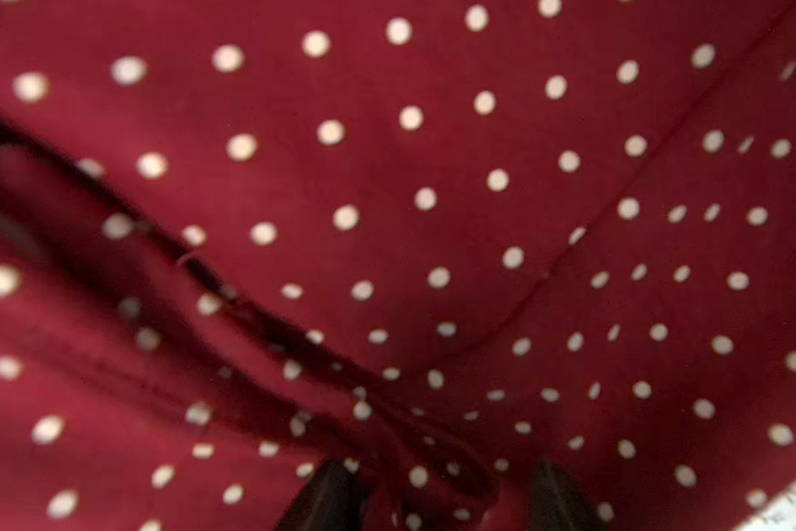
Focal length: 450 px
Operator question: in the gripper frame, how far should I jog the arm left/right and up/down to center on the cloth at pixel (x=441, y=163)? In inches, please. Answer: Left by 0.1 in, up by 2.4 in.
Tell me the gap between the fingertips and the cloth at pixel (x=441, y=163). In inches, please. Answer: 2.5 in.
